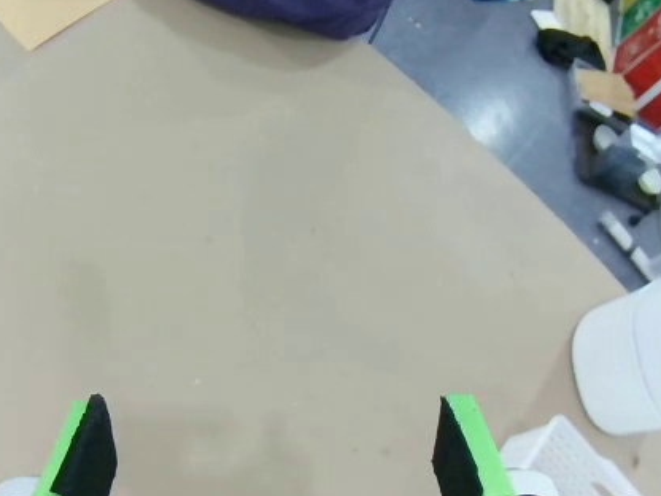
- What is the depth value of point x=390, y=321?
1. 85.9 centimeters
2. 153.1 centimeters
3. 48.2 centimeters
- 3
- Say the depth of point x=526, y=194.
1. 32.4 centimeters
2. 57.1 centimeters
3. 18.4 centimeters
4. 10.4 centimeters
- 2
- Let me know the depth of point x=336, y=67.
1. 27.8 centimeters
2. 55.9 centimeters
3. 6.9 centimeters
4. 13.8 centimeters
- 2
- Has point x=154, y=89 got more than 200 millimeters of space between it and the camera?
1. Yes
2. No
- 1
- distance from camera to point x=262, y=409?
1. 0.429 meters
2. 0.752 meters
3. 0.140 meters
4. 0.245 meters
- 1
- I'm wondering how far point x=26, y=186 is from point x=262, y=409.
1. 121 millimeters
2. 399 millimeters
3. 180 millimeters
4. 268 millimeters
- 4
